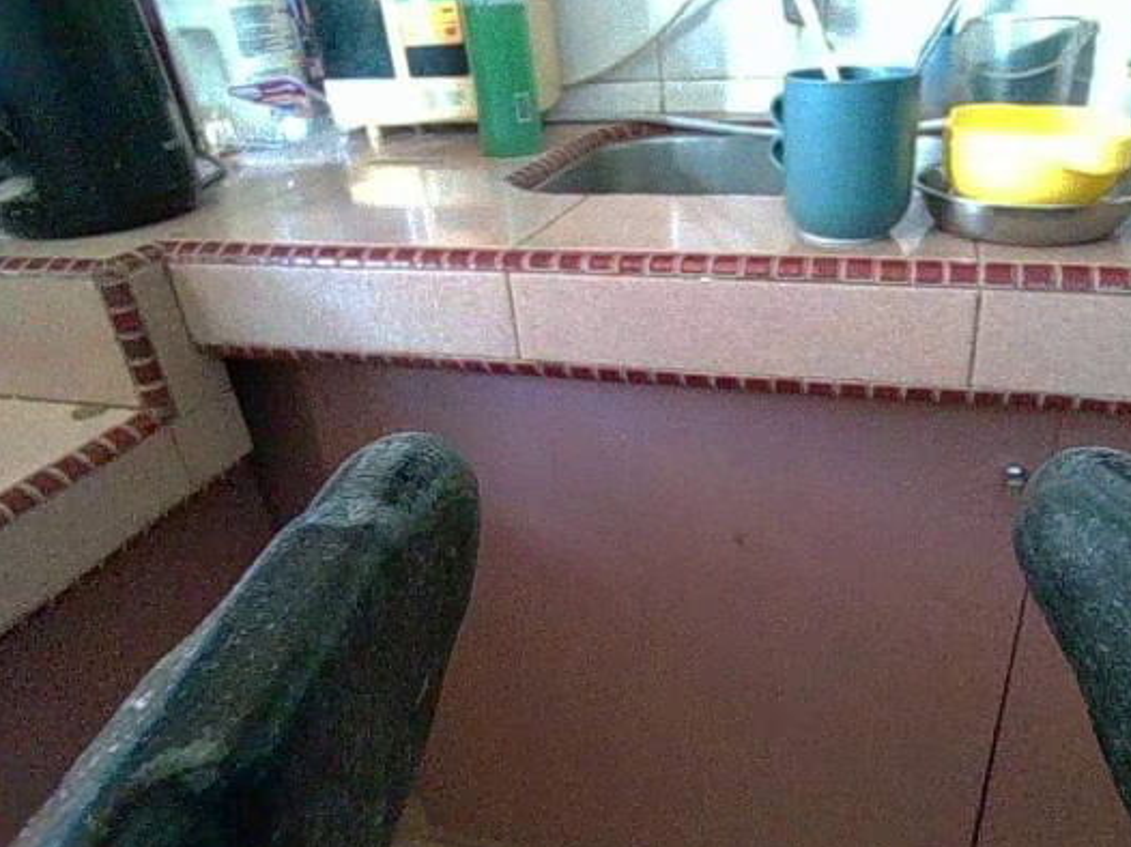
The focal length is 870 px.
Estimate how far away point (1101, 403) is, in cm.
47.7
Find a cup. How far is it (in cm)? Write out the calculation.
Pixel: (848, 151)
Endpoints: (779, 150), (915, 155)
Apparent size = √((915 - 779)² + (155 - 150)²) = 136 px
Actual size ≈ 7.8 cm
Distance = focal length · actual size / apparent size = 870 · 7.8 / 136 = 49.9 cm
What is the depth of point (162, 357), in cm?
59.9
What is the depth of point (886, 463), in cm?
59.1
